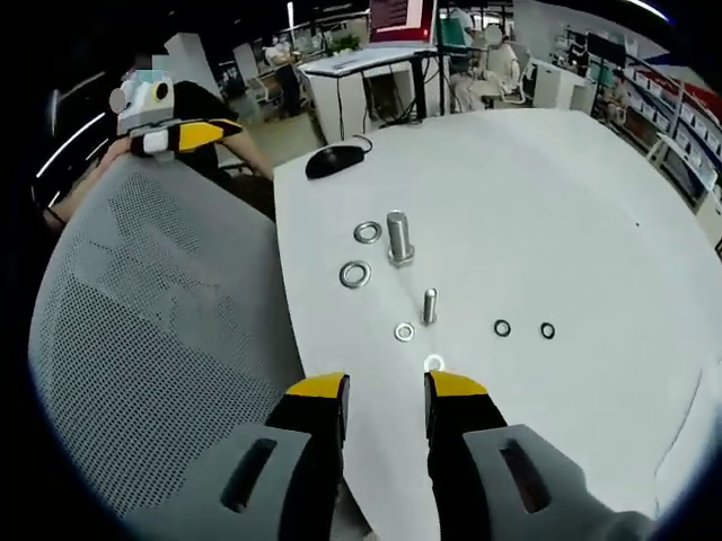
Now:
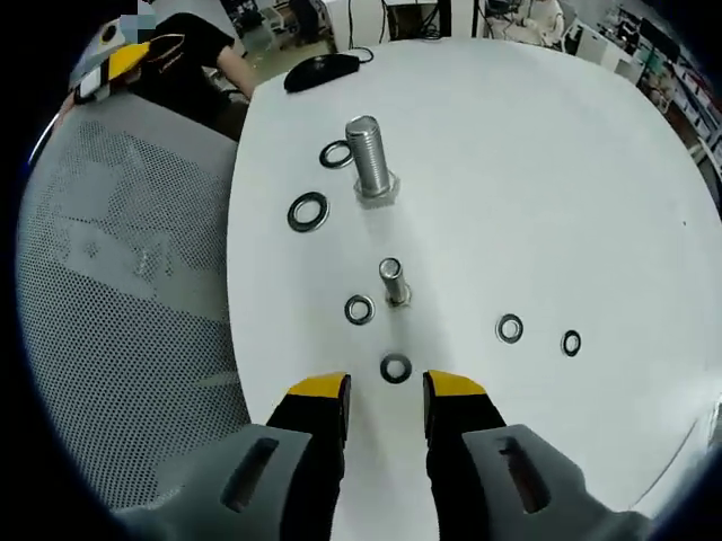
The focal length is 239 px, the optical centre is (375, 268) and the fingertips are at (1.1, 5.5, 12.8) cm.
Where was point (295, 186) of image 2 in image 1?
[338, 256]
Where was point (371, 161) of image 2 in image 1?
[401, 239]
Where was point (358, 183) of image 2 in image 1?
[389, 252]
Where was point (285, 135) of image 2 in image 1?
[319, 217]
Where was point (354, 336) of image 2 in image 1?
[403, 350]
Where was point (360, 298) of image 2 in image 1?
[404, 323]
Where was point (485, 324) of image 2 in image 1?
[485, 328]
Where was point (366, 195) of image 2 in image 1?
[396, 260]
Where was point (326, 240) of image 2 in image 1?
[372, 292]
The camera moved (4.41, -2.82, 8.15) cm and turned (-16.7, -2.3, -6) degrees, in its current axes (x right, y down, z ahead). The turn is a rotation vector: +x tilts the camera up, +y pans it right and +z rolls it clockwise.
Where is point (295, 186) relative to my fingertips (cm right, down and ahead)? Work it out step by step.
In image 1: (338, 256)
Lens distortion: too large to triangulate
Depth by eye ≈ 19.4 cm
Right of the camera ≈ -7.2 cm
Down from the camera ≈ -7.3 cm
Offset = (right, down, depth) - fingertips = (-7.2, -7.3, 19.4) - (1.1, 5.5, 12.8) = (-8.3, -12.8, 6.6) cm
Would closing now pinch that exact spot? no
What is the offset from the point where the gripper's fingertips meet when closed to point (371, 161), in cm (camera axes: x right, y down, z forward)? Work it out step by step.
In image 1: (401, 239)
Lens distortion: small
Corrected for the turn = (401, 239) rotated by (16.7, 2.3, 6) degrees = (420, 167)
Disparity in x = 420 - 371 = 49 px
Pixels from centre = 420 - 375 = 45 px
Depth = (focal length * move right - pixels from centre * move ahead) / disparity = (239 * 4.41 - 45 * 8.15) / 49 = (1053.99 - 366.75) / 49 = 687.24 / 49 = 14.0 cm
Right of the camera ≈ -0.2 cm
Down from the camera ≈ -6.7 cm
Offset = (right, down, depth) - fingertips = (-0.2, -6.7, 14.0) - (1.1, 5.5, 12.8) = (-1.3, -12.2, 1.2) cm
Would closing now pinch that exact spot? no
